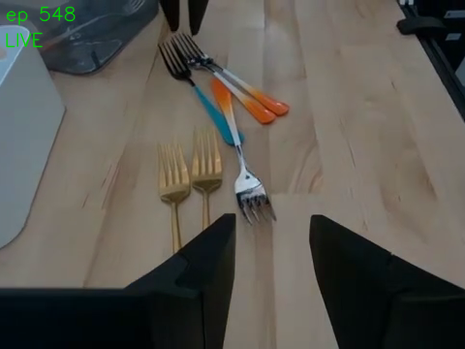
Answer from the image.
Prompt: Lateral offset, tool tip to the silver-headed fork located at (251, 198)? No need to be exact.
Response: left: 0.01 meters

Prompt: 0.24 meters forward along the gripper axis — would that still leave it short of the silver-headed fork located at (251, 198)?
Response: no

